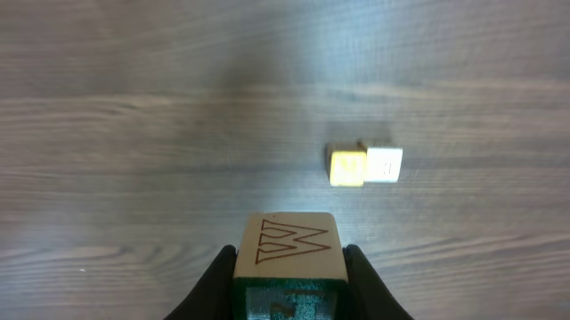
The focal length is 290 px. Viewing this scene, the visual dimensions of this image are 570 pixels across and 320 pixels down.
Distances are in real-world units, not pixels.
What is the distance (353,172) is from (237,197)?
118 mm

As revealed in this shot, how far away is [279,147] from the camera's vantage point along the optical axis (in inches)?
10.78

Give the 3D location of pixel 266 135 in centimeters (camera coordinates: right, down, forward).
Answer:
(-1.8, -2.3, 27.0)

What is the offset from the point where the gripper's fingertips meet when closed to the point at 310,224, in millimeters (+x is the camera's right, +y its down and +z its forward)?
(9, -12, 1)

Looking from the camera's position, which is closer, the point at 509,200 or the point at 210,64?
the point at 210,64

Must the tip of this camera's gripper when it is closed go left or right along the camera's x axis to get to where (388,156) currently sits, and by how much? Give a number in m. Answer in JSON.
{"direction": "right", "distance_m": 0.088}

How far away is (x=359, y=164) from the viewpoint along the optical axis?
24.6 cm

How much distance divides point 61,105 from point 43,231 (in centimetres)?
14.6

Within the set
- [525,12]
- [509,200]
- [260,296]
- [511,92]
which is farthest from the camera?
[509,200]

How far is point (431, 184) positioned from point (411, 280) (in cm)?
11.9

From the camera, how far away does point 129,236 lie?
1.013ft

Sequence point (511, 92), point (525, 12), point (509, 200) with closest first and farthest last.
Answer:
point (525, 12), point (511, 92), point (509, 200)

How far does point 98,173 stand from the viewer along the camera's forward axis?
0.285 meters

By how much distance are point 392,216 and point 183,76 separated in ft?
0.797

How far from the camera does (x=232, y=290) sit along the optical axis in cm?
7.6

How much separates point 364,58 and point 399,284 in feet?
0.823

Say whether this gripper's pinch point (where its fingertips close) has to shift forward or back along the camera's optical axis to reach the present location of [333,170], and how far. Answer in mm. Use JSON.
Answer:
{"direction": "forward", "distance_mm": 153}

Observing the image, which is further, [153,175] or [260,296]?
[153,175]

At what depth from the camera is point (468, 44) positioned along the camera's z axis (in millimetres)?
242

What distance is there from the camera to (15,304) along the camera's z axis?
0.341 meters

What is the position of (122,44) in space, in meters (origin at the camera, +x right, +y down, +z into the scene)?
(-0.139, -0.099, 0.245)

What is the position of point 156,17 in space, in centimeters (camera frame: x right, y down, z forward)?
(-10.7, -11.9, 23.8)

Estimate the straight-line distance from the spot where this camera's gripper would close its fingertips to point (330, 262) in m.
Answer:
0.022

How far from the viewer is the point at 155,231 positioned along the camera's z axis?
0.307 meters

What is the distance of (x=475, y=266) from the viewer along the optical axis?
12.50 inches

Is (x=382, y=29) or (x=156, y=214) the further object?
(x=156, y=214)

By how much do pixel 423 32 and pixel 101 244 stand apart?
38.0 centimetres
